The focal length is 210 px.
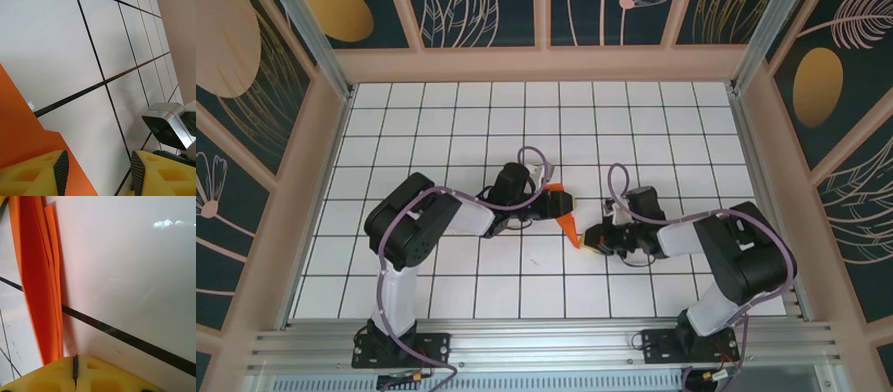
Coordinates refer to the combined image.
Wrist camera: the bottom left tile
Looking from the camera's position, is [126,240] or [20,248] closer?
[126,240]

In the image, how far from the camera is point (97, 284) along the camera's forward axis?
0.08 meters

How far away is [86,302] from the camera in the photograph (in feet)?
0.28

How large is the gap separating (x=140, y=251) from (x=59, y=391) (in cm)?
5.0

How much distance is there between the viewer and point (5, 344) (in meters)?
0.22

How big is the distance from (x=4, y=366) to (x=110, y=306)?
239 mm

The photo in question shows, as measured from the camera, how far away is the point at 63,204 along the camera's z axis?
81mm

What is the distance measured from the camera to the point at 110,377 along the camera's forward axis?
72 mm

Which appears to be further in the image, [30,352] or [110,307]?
[30,352]

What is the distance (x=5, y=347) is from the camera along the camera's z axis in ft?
0.74

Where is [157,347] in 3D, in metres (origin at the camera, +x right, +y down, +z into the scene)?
(0.018, 0.016, 0.064)

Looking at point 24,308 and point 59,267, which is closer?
point 59,267

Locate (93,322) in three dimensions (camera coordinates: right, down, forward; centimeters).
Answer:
(-0.2, 1.1, 8.6)

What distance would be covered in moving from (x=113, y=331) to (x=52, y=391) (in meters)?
0.03

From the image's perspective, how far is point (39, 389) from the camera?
0.07 metres

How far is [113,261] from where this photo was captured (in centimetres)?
6.9
